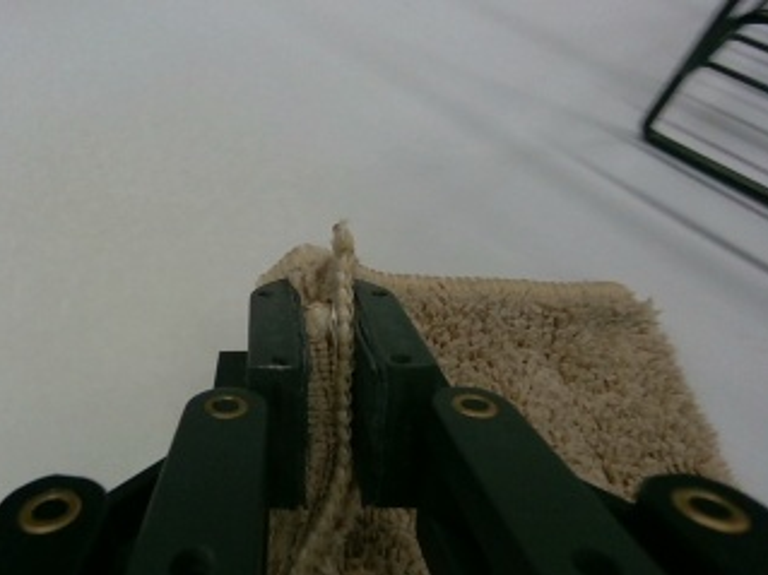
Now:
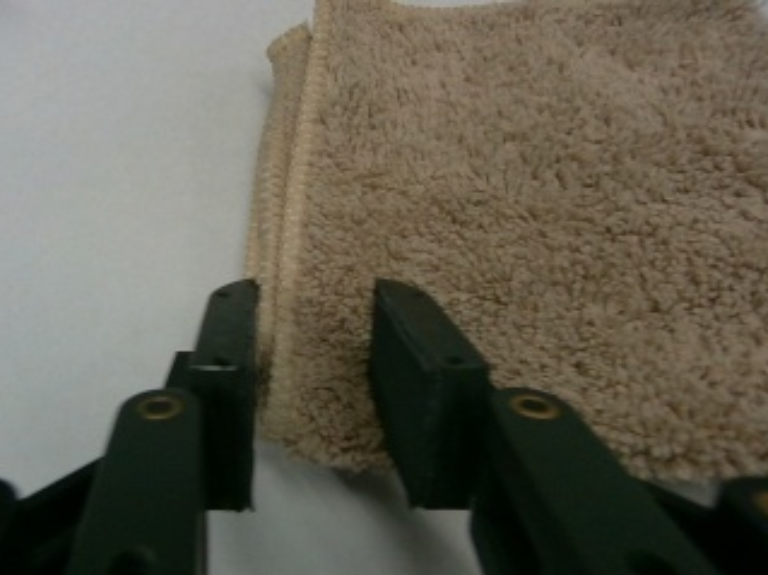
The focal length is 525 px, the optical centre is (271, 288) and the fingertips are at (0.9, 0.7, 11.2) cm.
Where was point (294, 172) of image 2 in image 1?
[16, 286]
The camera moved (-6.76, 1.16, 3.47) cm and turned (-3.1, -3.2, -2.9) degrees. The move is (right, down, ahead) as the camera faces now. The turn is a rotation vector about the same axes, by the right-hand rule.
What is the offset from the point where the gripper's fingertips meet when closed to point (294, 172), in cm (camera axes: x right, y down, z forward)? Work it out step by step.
Same point in image 1: (16, 286)
Lens distortion: small
Without the rotation = (16, 286) rotated by (3.1, 3.2, 2.9) degrees = (52, 246)
Shift in x = 52 − 294 = -242 px
Pixels from centre = 52 − 271 = -219 px
Depth = (focal length × move right − pixels from centre × move ahead) / shift = (525 × (-6.76) − (-219) × 3.47) / (-242) = (-3549 − (-759.93)) / (-242) = -2789.07 / (-242) = 11.5 cm
Right of the camera = (x − centre x) × depth / focal length = (294 − 271) × 11.5 / 525 = 0.5 cm
Down from the camera = (y − centre y) × depth / focal length = (172 − 288) × 11.5 / 525 = -2.5 cm
Offset = (right, down, depth) − fingertips = (0.5, -2.5, 11.5) − (0.9, 0.7, 11.2) = (-0.4, -3.2, 0.3) cm
Would closing now pinch that exact spot? no
